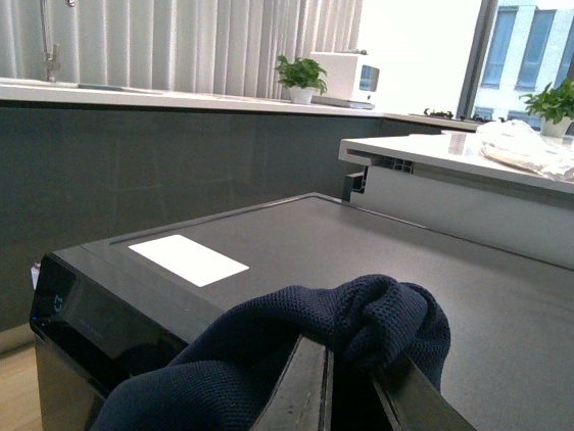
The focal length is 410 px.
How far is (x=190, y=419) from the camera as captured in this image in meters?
0.094

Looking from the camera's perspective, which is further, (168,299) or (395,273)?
(395,273)

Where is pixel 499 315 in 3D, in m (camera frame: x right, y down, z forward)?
(0.236, 0.110, 0.443)

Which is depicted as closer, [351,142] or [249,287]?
[249,287]

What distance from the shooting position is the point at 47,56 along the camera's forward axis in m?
1.788

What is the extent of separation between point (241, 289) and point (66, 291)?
183 millimetres

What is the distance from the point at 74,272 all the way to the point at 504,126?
2.743 ft

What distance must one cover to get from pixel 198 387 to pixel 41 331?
435 mm

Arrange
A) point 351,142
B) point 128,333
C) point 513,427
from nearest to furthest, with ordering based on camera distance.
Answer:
point 513,427 < point 128,333 < point 351,142

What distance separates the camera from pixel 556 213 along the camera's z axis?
62.5cm

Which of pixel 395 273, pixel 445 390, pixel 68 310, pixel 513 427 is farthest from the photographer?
pixel 395 273

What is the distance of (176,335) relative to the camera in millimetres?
332

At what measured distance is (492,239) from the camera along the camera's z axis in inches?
27.14

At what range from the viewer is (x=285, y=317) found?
3.47 inches

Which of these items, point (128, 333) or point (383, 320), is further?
point (128, 333)

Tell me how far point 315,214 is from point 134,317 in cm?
41.9

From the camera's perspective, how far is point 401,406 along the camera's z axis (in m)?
0.066

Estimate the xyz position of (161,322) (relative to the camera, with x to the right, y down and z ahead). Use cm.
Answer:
(-10.6, 9.1, 34.7)

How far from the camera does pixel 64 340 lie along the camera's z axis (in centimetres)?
42.0

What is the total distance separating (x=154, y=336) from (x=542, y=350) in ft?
1.186

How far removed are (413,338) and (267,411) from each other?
0.128 ft

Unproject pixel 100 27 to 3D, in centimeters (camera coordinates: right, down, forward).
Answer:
(-89.9, -91.0, 196.2)

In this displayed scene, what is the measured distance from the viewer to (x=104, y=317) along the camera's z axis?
39.0 centimetres
